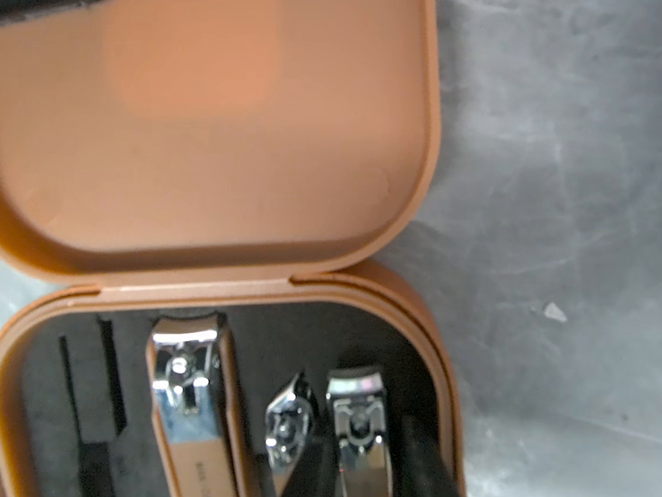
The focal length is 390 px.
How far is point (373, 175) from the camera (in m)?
0.09
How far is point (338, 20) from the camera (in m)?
0.09
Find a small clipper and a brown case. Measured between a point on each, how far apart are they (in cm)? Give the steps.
Small clipper: pixel (362, 479), depth ≈ 8.8 cm
Brown case: pixel (203, 165), depth ≈ 9.3 cm
Gap in the image plane ≈ 7.6 cm
Depth gap = 9.3 - 8.8 = 0.5 cm
Distance = √(gap in the image plane² + depth gap²) = √(7.6² + 0.5²) = 7.6 cm
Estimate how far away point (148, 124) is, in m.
0.09
